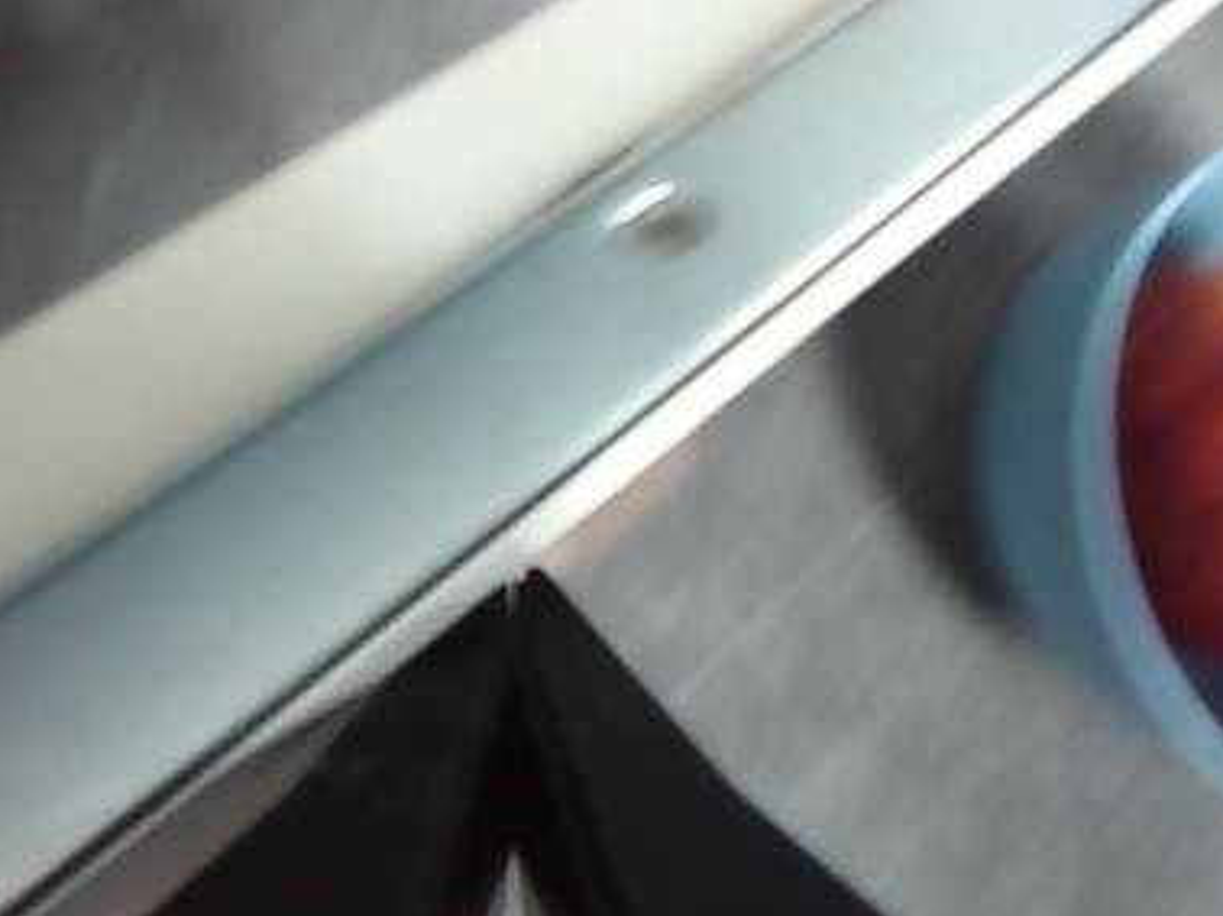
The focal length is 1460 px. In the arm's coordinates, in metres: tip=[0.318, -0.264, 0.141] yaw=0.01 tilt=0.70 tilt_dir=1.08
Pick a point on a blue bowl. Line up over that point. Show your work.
Blue bowl: pixel (1056, 454)
Going straight down, the gripper lands at: (231, 621)
Offset right in the picture: about 0.135 m
Offset up in the picture: about 0.028 m
Picture right, in the arm's axes = (cos(yaw), sin(yaw)) = (cos(0.01), sin(0.01)) = (1.000, 0.010)
Picture up, in the arm's axes = (-sin(yaw), cos(yaw)) = (-0.010, 1.000)
Move = offset right * picture right + offset up * picture up = 0.135 * (1.000, 0.010) + 0.028 * (-0.010, 1.000) = (0.135, 0.029) m
Goal = tip + move = (0.318, -0.264) + (0.135, 0.029) = (0.453, -0.235) m
Distance to move = sqrt(0.135^2 + 0.029^2) = 0.138 m
Lined up already (within 0.02 m)? 0.138 >= 0.02, so no
